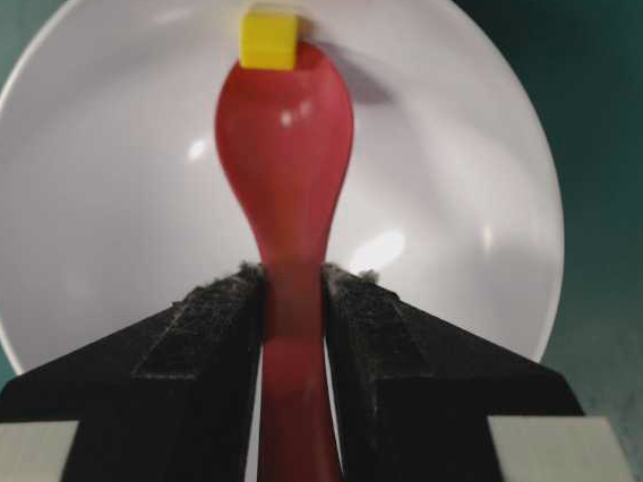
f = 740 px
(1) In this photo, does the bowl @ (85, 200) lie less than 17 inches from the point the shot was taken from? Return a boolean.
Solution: True
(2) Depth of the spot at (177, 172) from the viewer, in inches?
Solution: Approximately 9.2 inches.
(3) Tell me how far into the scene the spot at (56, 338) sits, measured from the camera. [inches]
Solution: Approximately 8.4 inches.
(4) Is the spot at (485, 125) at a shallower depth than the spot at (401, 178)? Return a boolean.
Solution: True
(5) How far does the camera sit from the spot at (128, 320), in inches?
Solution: Approximately 9.0 inches.
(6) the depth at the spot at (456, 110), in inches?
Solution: Approximately 7.8 inches.
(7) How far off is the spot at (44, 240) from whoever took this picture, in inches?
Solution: Approximately 8.3 inches.
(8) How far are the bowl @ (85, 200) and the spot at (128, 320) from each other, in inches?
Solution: Approximately 1.6 inches.
